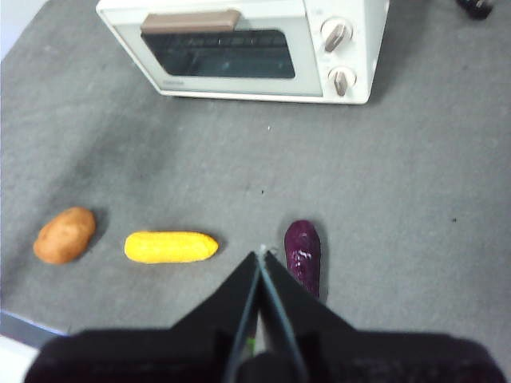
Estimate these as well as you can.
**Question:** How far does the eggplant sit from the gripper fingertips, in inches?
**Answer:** Approx. 11.7in.

